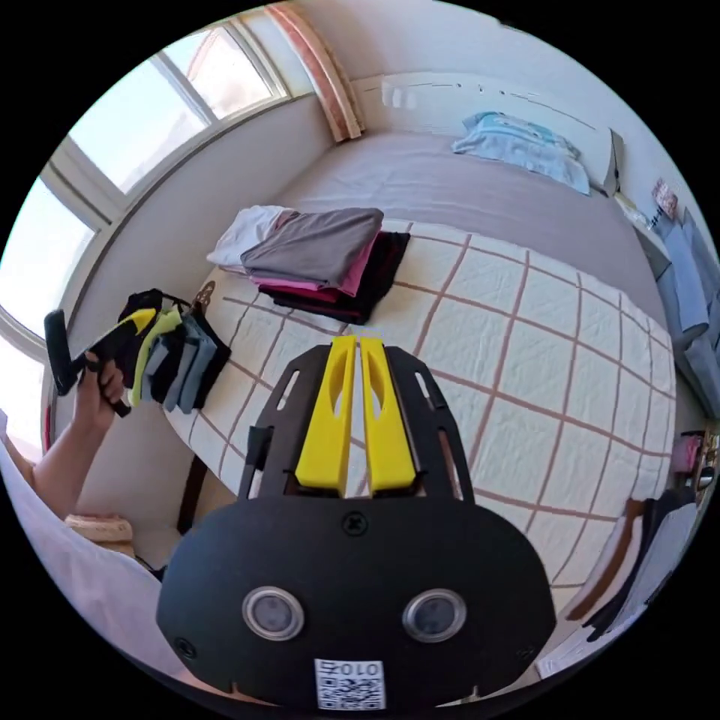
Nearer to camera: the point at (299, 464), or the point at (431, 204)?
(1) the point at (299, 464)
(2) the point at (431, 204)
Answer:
(1)
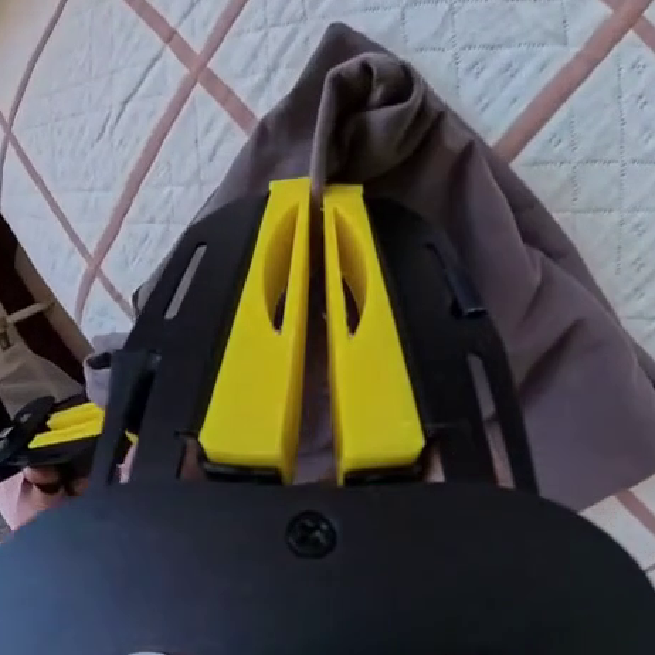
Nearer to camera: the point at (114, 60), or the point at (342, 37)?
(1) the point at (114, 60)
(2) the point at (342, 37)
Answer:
(2)
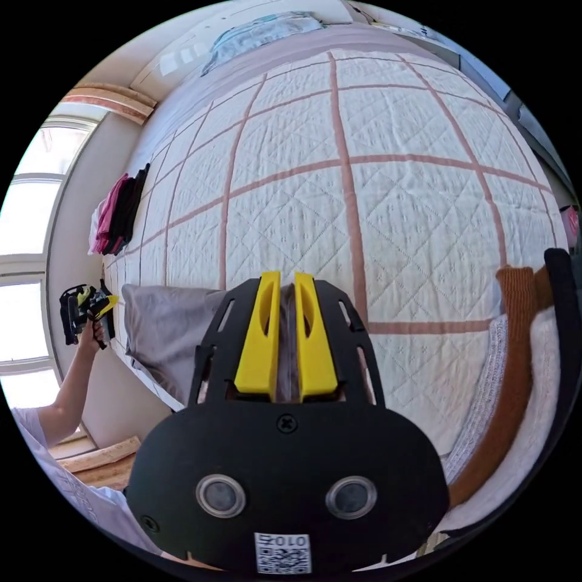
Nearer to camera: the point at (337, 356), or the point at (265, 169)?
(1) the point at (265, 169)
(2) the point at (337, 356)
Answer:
(2)
